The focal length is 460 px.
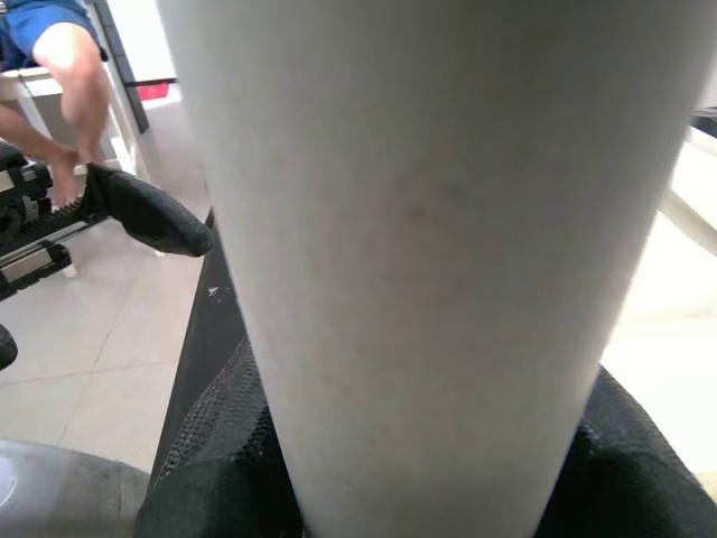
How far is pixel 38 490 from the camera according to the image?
1.064 ft

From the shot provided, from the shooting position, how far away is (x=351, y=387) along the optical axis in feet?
0.177

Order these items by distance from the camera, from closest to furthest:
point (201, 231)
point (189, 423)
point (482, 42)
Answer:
point (482, 42), point (189, 423), point (201, 231)

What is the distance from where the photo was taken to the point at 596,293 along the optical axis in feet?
0.161

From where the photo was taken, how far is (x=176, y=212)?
0.204 meters

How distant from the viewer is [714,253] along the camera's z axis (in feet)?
0.914

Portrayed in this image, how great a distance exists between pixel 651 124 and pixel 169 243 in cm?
20.2

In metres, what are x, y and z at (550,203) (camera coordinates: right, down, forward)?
(0.018, -0.006, 0.041)

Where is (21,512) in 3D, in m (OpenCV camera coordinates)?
(-0.229, 0.169, 0.309)

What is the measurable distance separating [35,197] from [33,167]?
13mm

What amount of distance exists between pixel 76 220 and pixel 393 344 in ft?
0.746

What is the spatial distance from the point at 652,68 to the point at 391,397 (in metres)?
0.041

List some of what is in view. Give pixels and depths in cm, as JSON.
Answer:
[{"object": "white leg", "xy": [437, 224], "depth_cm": 4.2}]

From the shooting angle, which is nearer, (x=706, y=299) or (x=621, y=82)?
(x=621, y=82)

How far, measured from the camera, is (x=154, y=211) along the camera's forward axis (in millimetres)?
209

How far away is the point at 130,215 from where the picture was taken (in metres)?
0.220

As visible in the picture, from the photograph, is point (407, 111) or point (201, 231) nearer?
point (407, 111)

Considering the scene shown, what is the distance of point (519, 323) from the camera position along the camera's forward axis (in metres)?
0.048
